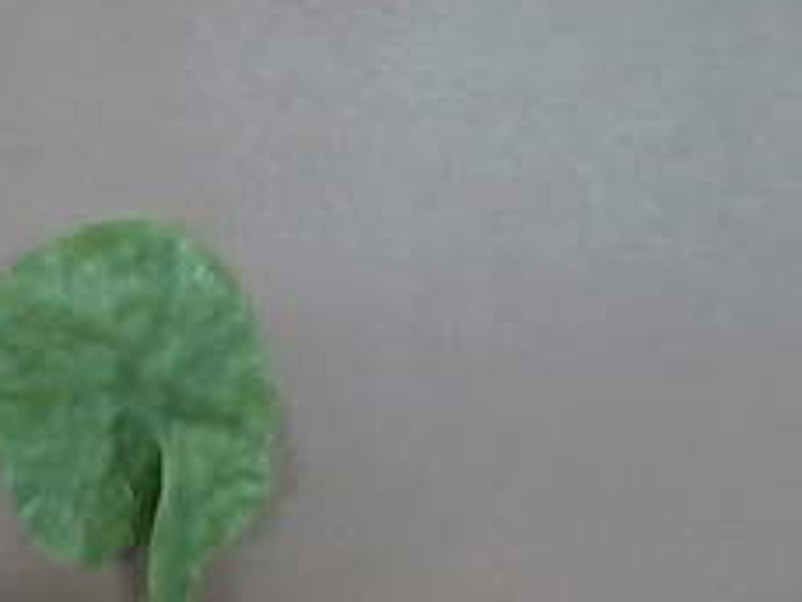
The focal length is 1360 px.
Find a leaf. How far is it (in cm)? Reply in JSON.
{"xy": [113, 355], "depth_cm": 44.1}
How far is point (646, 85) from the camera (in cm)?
43.0
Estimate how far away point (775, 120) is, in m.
0.43
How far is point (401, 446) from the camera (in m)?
0.45
